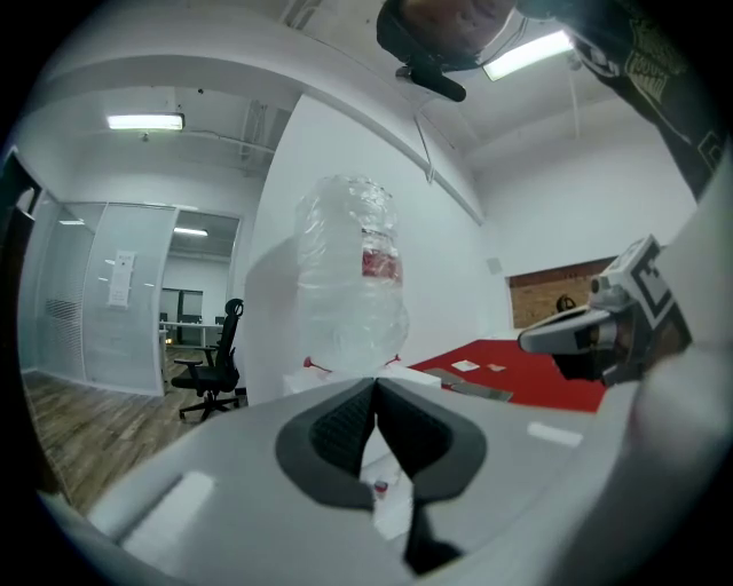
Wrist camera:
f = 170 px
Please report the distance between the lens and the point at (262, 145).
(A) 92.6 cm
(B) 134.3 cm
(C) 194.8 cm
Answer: (B)
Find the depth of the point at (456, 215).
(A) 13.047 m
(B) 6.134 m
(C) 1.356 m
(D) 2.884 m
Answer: (C)
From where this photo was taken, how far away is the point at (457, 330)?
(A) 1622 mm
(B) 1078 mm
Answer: (B)
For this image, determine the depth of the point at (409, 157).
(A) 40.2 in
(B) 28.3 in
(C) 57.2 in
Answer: (A)
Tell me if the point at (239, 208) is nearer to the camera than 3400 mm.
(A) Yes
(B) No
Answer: (A)
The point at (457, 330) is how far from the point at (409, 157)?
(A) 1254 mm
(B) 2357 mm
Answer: (A)
